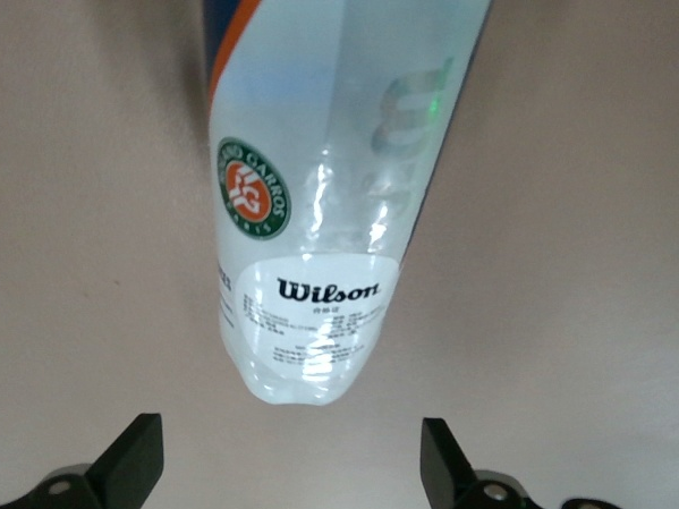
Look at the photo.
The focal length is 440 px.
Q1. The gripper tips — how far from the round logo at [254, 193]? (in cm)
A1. 9.6 centimeters

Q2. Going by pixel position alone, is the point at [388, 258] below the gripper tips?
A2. no

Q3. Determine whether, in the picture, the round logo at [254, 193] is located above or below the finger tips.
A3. above

